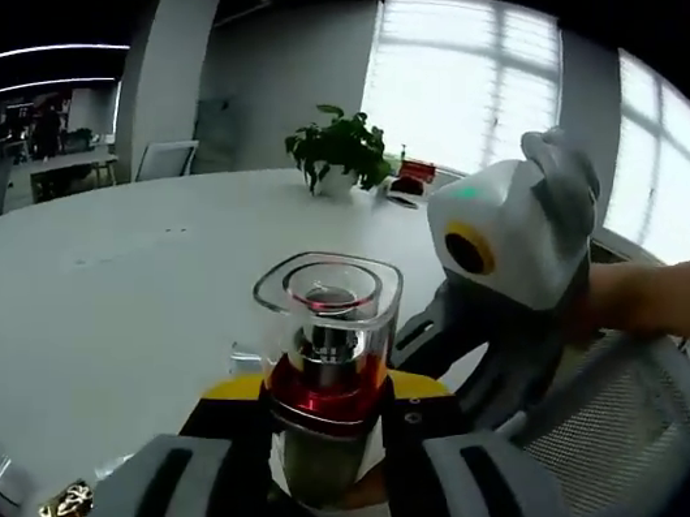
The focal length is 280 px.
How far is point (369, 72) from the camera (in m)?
2.154
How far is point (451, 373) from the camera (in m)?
0.254
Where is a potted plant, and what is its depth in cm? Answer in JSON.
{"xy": [337, 156], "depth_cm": 87.1}
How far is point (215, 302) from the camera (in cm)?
31.5
